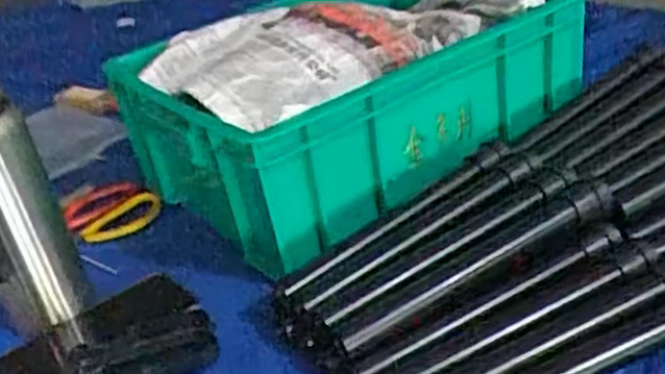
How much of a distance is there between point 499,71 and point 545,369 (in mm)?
327

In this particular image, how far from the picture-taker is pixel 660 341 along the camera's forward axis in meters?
0.50

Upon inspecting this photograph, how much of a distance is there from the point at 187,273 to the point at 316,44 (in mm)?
233

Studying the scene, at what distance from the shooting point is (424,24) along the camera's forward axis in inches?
30.38

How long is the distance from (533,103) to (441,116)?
148 millimetres

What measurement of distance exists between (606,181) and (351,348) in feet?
0.86

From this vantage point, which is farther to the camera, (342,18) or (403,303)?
(342,18)

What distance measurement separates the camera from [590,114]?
735mm

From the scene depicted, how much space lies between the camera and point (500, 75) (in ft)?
2.42

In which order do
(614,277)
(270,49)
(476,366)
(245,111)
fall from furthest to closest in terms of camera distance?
1. (270,49)
2. (245,111)
3. (614,277)
4. (476,366)

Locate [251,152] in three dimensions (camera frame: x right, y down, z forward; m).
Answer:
(-0.060, -0.025, 0.577)

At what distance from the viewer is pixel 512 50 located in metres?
0.73

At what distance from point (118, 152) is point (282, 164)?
0.38 meters

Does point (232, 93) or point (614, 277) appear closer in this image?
point (614, 277)

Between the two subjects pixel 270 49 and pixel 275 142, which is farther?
pixel 270 49

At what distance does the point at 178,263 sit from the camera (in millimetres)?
698

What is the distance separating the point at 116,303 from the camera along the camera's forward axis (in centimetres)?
67.1

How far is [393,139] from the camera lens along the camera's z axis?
672mm

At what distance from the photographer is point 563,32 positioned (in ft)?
2.54

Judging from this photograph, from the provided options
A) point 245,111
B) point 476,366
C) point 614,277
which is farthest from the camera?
point 245,111

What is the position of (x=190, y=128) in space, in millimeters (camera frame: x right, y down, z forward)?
(-116, -48, 639)

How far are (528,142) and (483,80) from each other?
0.236 feet

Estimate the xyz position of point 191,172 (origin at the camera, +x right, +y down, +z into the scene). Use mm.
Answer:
(-129, -13, 711)
